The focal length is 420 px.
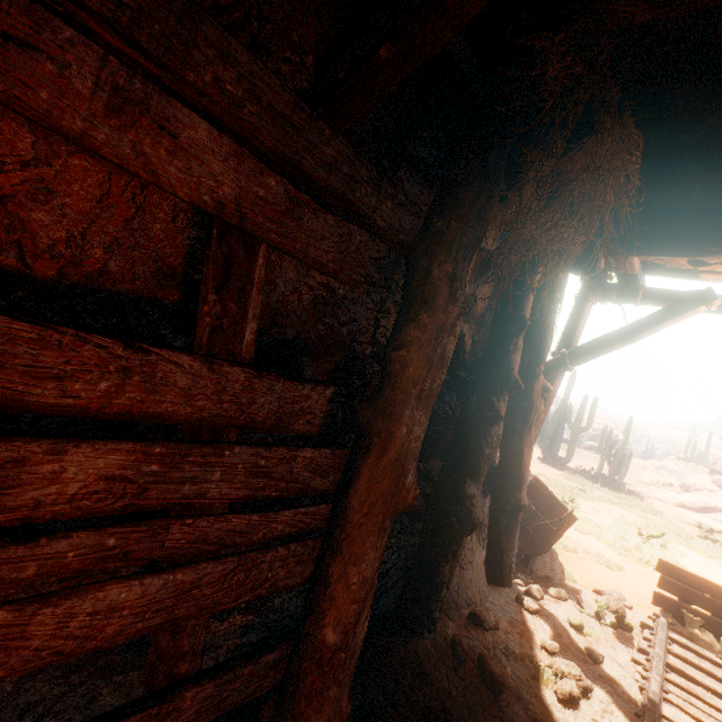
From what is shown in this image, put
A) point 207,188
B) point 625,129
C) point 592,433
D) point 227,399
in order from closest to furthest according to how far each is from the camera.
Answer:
point 207,188
point 227,399
point 625,129
point 592,433

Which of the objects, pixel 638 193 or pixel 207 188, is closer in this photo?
pixel 207 188

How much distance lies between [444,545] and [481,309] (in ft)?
6.92

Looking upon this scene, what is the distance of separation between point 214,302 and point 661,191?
314cm

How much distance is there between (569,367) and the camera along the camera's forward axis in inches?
223

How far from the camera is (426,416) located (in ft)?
7.00

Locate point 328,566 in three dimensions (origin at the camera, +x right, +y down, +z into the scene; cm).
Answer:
(-16, 100, 208)

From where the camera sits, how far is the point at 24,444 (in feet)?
3.77

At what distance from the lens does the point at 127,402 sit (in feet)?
4.27

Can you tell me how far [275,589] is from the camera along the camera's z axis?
2.03 metres

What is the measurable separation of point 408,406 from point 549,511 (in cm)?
550

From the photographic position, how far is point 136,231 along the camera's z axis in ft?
5.13

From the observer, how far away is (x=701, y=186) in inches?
107

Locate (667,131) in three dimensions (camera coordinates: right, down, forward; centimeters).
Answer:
(184, -138, 242)

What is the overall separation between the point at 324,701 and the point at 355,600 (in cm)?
52

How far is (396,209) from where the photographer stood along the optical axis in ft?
6.53

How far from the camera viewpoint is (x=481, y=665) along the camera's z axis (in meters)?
3.68

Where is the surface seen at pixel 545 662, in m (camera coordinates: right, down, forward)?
(1.81, 2.93, 4.10)

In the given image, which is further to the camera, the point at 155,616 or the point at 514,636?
the point at 514,636

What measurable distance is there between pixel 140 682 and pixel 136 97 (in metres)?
2.99

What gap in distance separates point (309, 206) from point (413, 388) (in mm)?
966

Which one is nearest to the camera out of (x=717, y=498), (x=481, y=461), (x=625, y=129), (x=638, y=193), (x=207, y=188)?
(x=207, y=188)
